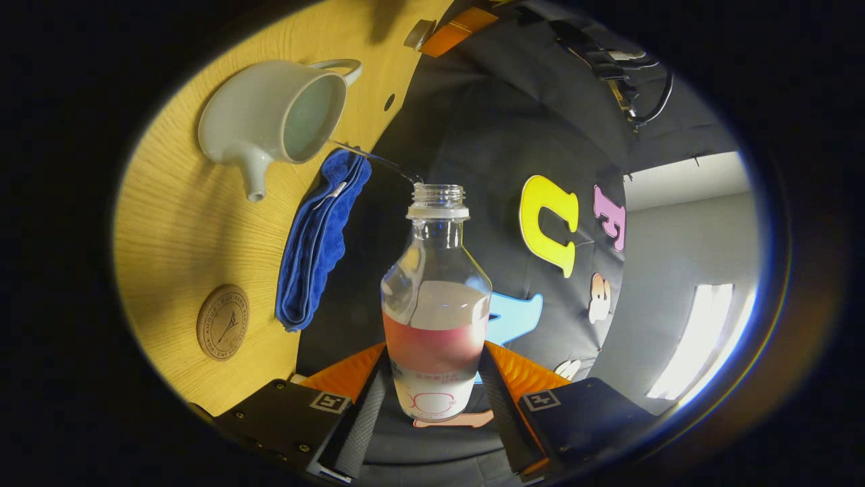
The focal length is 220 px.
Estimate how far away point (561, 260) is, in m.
0.68
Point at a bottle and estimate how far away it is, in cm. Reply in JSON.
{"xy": [436, 288], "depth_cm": 9.3}
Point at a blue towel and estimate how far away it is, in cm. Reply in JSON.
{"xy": [313, 245], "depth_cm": 26.6}
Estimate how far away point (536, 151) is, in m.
0.70
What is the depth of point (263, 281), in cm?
19.8
